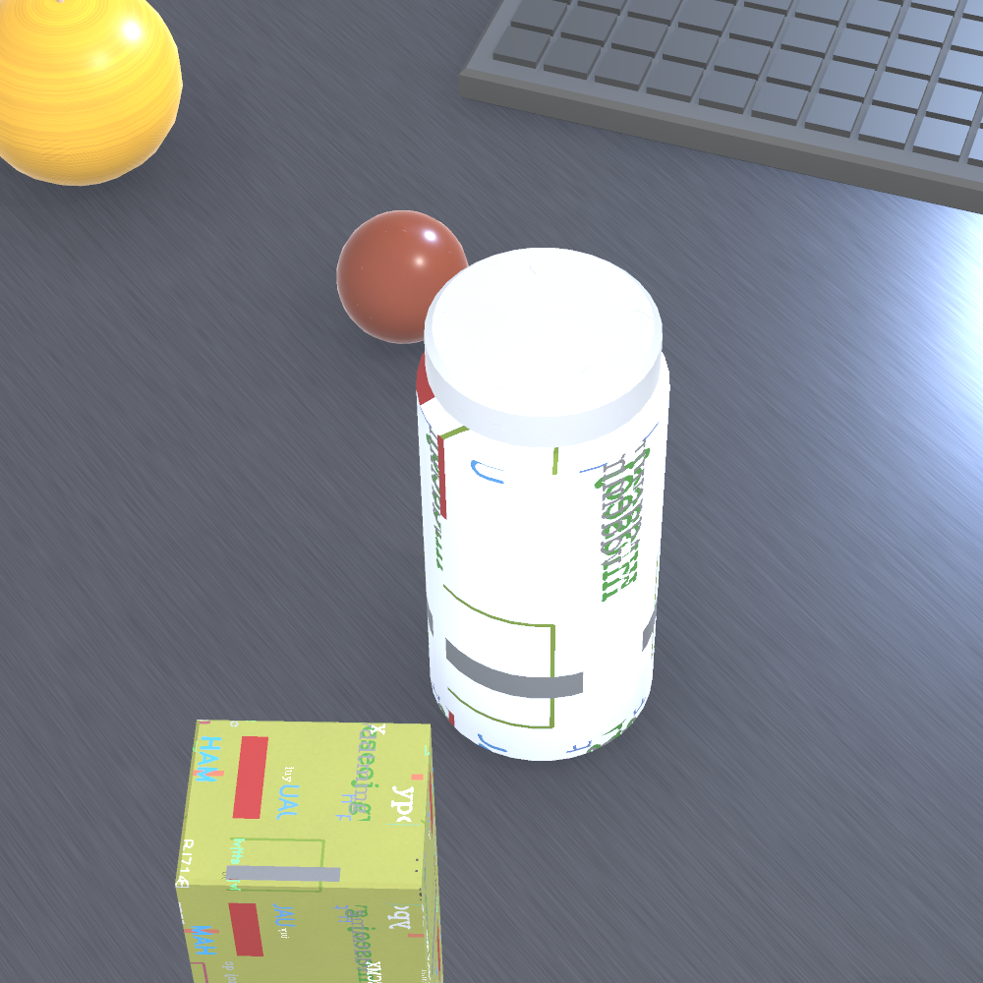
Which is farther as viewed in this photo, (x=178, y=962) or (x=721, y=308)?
(x=721, y=308)

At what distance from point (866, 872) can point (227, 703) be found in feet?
0.617

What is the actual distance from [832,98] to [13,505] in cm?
31.6

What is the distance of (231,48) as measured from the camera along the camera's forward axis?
0.929 meters

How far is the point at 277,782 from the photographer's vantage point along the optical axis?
19.39 inches

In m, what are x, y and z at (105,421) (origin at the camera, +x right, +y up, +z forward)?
(-0.123, 0.022, 0.807)

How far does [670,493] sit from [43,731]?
0.669 ft

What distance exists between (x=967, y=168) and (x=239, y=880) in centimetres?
47.2

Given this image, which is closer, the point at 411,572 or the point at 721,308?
the point at 411,572

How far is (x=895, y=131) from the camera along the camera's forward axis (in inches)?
34.20

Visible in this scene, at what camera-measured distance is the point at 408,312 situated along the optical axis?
2.626 ft

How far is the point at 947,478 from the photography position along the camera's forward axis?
78.7 centimetres

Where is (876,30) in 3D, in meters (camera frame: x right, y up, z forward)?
(0.137, 0.164, 0.906)

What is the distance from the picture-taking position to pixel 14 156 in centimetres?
85.1

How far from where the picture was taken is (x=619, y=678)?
0.695m

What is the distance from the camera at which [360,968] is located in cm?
50.0

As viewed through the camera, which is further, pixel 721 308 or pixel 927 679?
pixel 721 308
